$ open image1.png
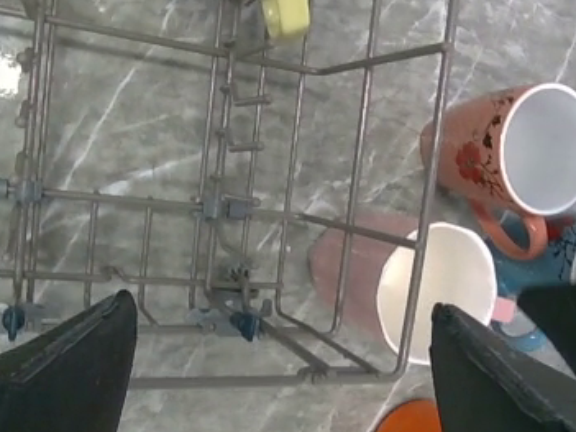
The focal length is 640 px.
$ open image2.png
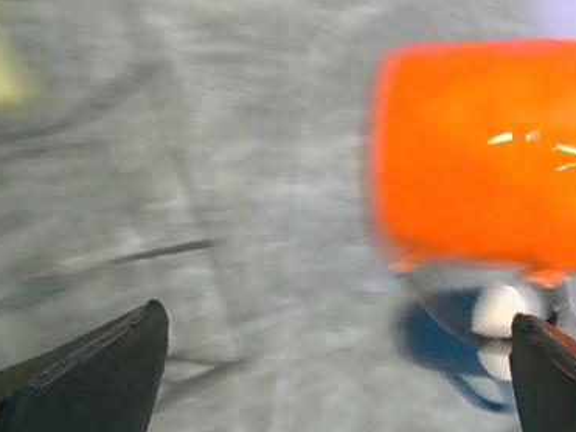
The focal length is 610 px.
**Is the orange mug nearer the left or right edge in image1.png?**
Right.

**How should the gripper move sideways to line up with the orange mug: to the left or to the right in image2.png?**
Right.

